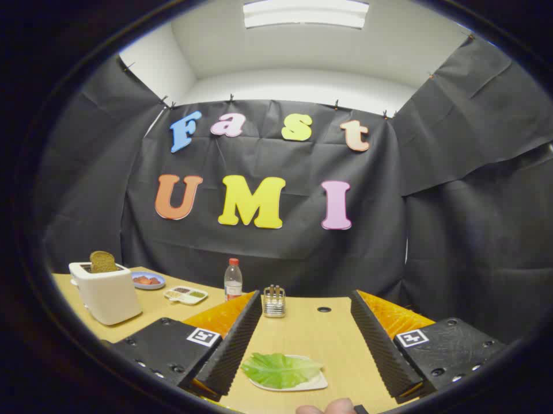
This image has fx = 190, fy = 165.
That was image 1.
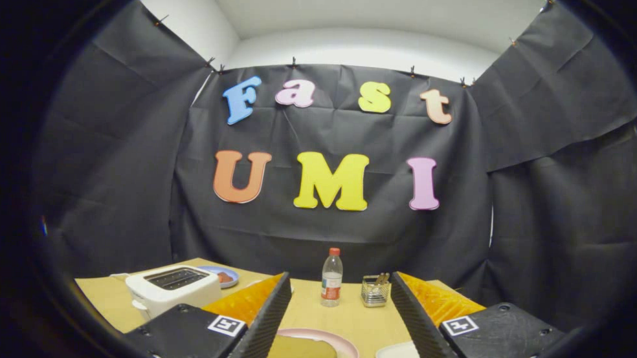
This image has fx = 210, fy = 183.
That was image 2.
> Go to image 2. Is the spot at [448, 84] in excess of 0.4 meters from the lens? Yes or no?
Yes
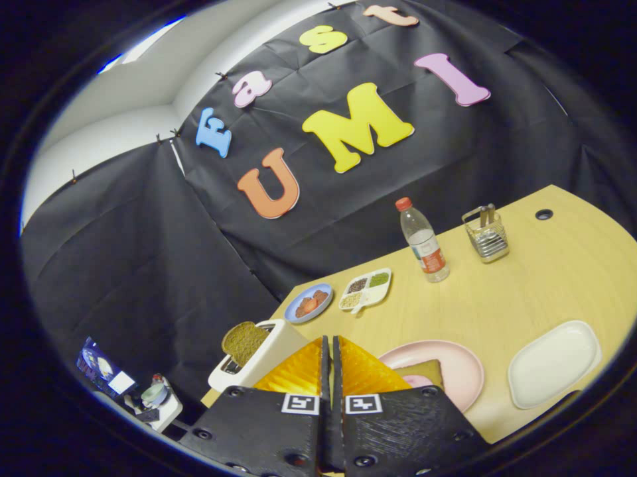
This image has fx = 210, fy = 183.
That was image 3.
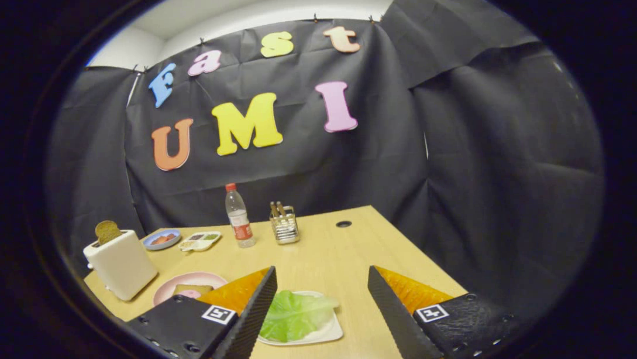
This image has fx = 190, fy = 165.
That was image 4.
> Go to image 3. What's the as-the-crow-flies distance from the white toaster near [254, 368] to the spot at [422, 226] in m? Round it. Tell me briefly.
Somewhere around 0.44 meters.
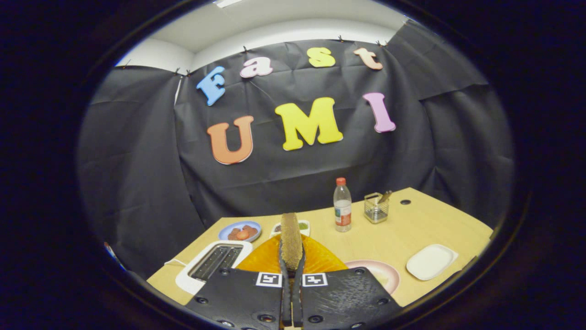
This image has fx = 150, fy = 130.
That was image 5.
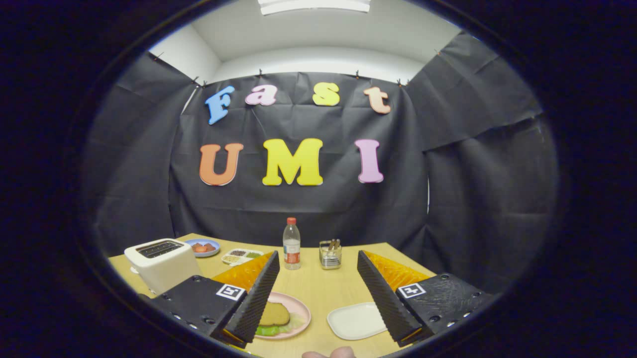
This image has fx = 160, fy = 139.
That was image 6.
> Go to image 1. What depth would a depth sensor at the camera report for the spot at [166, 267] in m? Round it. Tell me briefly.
The camera is 0.91 meters from the spot at [166, 267].
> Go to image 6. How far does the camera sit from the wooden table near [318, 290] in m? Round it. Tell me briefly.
Approximately 0.37 meters.
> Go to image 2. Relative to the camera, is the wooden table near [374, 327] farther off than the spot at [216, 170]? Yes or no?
No
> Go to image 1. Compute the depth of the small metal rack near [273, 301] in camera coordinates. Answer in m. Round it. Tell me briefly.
I'd estimate 0.56 meters.
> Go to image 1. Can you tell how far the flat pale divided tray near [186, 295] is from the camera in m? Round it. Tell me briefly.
Approximately 0.61 meters.
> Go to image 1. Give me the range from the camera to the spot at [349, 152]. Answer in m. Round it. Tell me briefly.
Around 1.06 meters.
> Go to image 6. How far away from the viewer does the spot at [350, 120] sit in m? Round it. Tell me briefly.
Depth: 1.01 meters.
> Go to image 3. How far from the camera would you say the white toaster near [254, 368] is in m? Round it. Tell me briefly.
Depth: 0.26 meters.
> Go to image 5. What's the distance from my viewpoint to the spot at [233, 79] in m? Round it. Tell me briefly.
0.79 meters from the camera.
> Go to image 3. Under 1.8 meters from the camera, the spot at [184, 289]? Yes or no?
Yes
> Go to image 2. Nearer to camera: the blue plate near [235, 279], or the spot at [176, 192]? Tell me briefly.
The blue plate near [235, 279].
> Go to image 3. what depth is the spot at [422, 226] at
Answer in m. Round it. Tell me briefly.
Somewhere near 0.41 meters.
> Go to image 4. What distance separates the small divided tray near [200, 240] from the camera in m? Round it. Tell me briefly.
0.59 meters.
